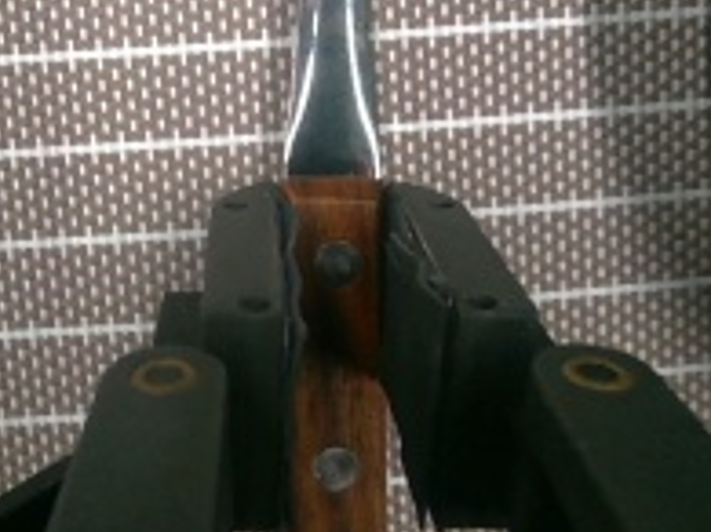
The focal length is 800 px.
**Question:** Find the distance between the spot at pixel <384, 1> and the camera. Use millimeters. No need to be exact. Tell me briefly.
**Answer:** 108 mm.

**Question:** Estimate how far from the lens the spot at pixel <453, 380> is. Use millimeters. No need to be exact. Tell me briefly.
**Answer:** I'd estimate 75 mm.

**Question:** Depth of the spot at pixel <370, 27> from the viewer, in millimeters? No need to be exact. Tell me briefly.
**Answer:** 103 mm, roughly.

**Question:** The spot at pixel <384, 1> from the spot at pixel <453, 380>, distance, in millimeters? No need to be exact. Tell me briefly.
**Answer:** Looks like 57 mm.

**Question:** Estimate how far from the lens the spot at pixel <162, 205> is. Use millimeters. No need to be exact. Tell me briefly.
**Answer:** It's about 110 mm away.

